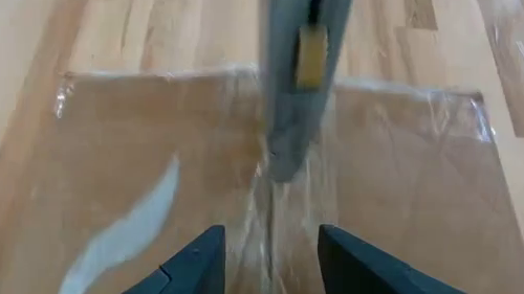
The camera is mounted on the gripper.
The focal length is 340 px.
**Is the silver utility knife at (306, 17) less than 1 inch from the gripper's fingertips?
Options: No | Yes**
No

